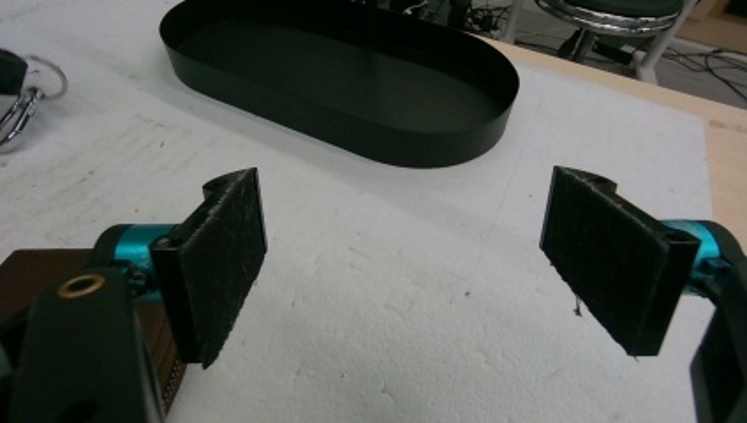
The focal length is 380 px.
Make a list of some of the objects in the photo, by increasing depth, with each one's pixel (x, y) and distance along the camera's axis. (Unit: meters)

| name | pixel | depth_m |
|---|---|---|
| metal ring | [85, 284] | 0.075 |
| black oval tray | [369, 81] | 0.322 |

